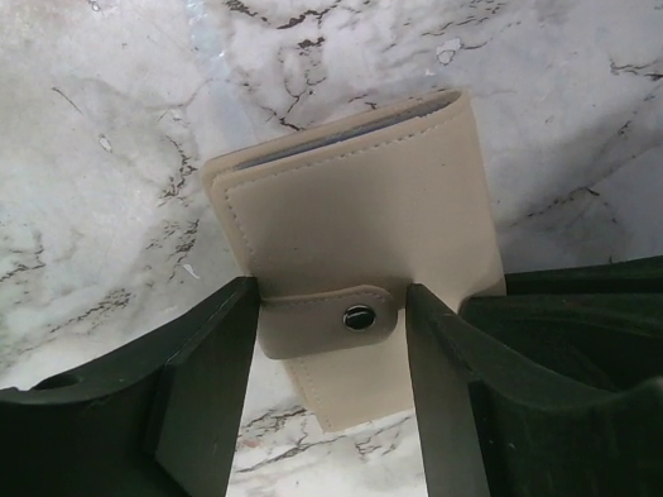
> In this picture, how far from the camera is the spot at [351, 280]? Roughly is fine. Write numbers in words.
Six inches.
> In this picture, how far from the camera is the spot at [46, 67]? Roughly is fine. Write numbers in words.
Five inches.
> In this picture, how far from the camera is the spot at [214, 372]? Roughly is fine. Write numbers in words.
Four inches.
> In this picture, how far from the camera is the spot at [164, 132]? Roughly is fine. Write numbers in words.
Five inches.
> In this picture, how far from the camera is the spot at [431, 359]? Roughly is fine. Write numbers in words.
Four inches.
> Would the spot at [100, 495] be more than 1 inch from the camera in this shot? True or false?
True.
